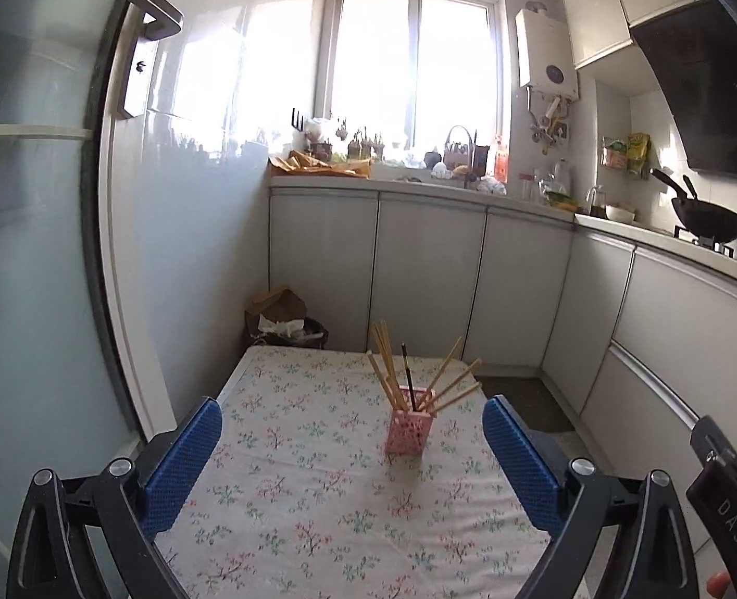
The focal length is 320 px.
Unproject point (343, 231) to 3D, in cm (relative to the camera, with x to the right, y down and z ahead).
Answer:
(-8.9, -24.5, 113.8)

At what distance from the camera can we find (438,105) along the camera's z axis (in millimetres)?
1555

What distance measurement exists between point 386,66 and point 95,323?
1.90 m

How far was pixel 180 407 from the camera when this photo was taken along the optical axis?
0.60m

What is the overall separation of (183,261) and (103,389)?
39.0 cm

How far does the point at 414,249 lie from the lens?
1.15 meters

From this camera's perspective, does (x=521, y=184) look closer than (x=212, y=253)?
No

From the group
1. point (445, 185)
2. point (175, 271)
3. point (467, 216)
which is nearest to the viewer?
point (175, 271)

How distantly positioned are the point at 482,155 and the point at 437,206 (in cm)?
70.9

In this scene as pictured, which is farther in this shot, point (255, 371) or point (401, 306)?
point (401, 306)

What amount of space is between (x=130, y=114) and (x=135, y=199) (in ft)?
0.33

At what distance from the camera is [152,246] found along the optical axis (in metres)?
0.48

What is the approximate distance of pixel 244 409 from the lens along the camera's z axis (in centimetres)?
57.9

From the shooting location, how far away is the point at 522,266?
45.68 inches

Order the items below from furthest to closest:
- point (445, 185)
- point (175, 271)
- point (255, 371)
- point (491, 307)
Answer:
point (445, 185) → point (491, 307) → point (255, 371) → point (175, 271)

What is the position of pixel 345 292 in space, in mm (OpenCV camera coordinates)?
(-88, -27, 1209)

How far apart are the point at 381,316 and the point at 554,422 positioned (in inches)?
32.56

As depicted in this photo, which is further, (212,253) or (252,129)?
(252,129)

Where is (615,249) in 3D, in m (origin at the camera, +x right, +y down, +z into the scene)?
(0.830, -0.175, 0.834)

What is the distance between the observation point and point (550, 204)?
1.30 m

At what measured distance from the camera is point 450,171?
145.7cm

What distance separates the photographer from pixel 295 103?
123.0cm

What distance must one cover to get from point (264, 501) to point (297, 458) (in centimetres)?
10.7
